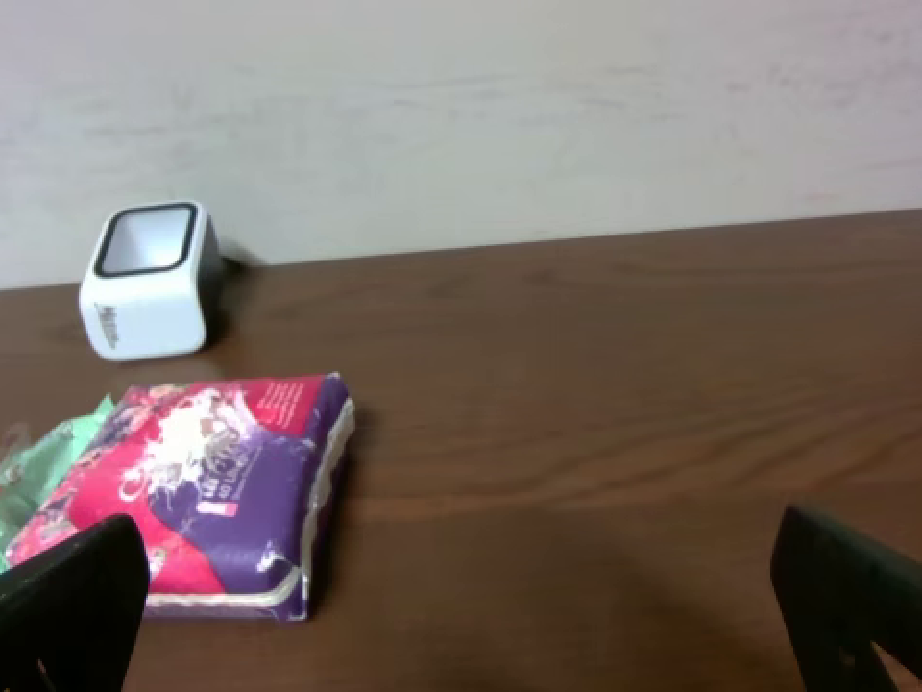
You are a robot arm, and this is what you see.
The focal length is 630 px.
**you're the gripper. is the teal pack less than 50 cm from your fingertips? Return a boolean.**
True

